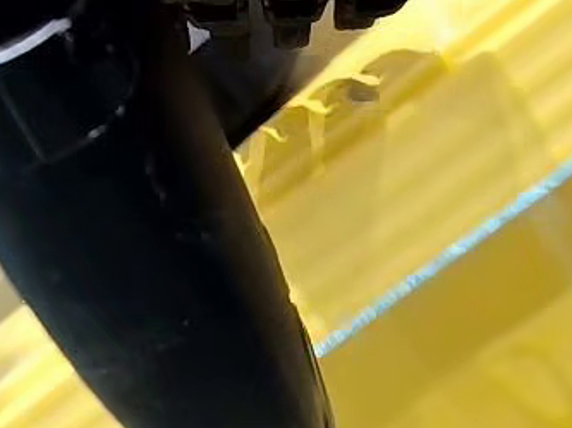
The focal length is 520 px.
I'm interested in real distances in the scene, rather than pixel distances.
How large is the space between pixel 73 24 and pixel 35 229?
2.3 cm

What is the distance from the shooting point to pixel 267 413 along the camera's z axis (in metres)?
0.08

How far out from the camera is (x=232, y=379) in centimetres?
7.3

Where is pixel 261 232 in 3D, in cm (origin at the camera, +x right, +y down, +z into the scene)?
(-0.3, 0.3, 7.2)

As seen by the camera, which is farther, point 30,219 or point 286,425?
point 286,425

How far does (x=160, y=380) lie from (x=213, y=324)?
1.1 centimetres

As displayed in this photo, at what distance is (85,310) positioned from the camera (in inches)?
2.41

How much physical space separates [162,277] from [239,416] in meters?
0.03

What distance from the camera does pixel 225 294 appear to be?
0.07 meters

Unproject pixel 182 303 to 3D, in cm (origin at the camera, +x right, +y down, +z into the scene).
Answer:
(-1.3, 1.1, 6.4)

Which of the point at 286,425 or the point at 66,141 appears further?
the point at 286,425

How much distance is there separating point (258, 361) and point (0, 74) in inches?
1.93

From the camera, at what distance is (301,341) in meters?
0.08

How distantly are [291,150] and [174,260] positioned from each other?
0.272ft

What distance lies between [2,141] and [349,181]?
97 millimetres

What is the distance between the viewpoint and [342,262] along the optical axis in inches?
5.41

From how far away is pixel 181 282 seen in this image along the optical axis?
62 mm

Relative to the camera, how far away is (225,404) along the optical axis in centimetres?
7.5

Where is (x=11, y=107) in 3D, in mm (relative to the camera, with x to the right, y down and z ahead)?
(-27, -11, 49)

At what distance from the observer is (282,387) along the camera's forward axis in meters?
0.08
